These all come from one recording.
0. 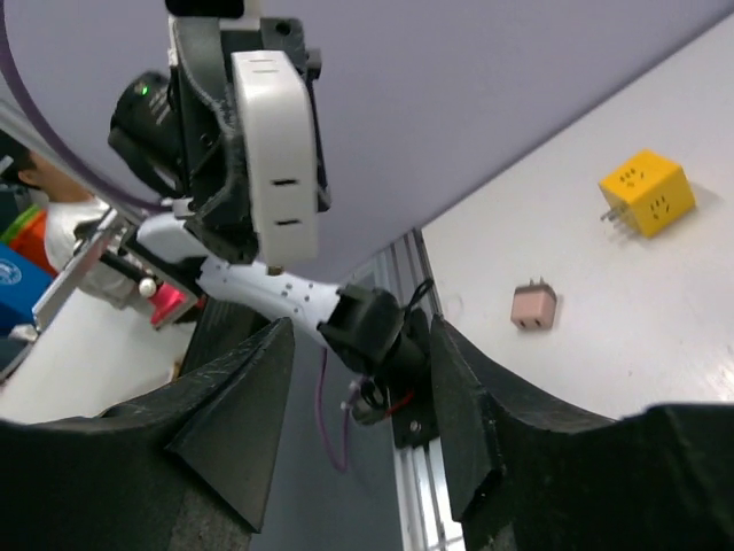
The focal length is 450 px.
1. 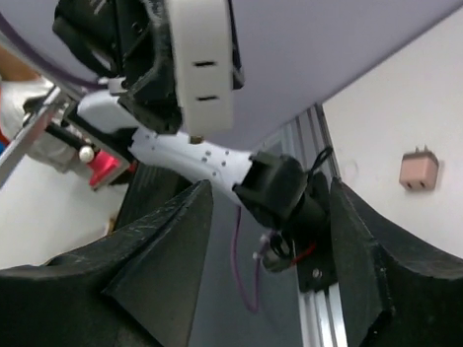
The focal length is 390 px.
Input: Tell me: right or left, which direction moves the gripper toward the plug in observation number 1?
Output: right
